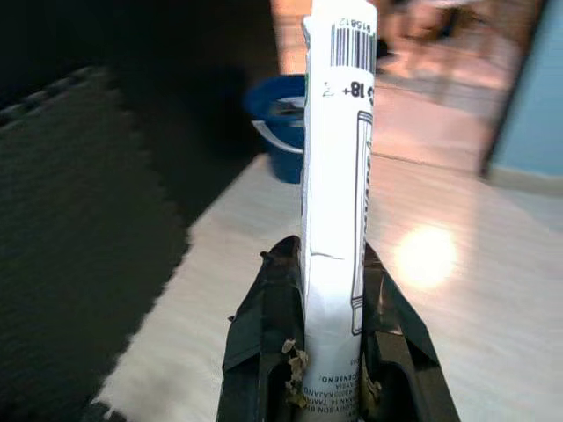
How much farther into the scene does the spot at x=34, y=158 lie than the white tube at x=336, y=168? No need to be exact.
Answer:
It's 22 inches deeper.
I need to know which of the spot at x=421, y=340 and the spot at x=151, y=373 is farther from the camera.
Answer:
The spot at x=151, y=373 sits farther back.
For this image, is the camera closer to the spot at x=312, y=69 or not, when compared with the spot at x=149, y=339?
Answer:
Yes
Estimate how far from the lens the spot at x=332, y=15 is. No need to be exact.
Answer:
The spot at x=332, y=15 sits about 3 inches away.
Estimate the true distance between the white tube at x=336, y=168 and the spot at x=34, y=158. No need to be exact.
Answer:
Looks like 28 inches.
What is the depth value of the spot at x=351, y=146? No need to be exact.
Answer:
The spot at x=351, y=146 sits about 3 inches away.
